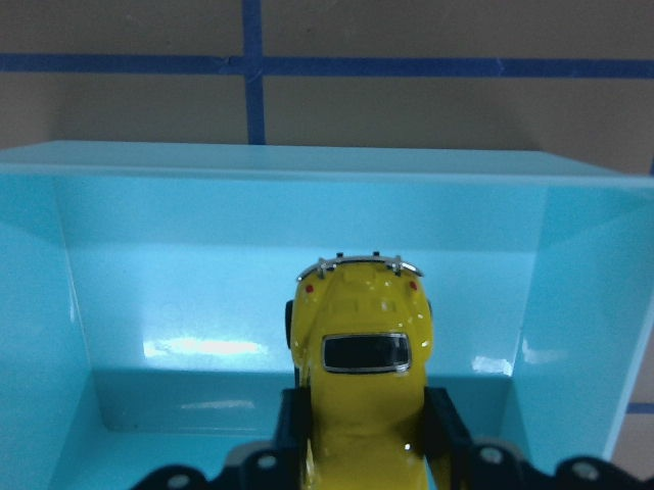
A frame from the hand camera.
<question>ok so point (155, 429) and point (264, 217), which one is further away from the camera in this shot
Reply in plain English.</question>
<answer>That's point (155, 429).</answer>
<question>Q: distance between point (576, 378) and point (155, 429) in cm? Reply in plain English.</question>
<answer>Estimated: 29.0 cm.</answer>
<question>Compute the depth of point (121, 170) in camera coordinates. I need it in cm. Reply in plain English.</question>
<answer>18.3 cm from the camera.</answer>
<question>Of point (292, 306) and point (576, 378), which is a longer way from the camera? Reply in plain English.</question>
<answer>Point (576, 378).</answer>
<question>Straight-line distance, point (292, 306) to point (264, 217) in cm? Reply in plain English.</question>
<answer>roughly 14.5 cm</answer>
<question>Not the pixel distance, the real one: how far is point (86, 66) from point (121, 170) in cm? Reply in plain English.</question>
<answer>Just about 12.2 cm.</answer>
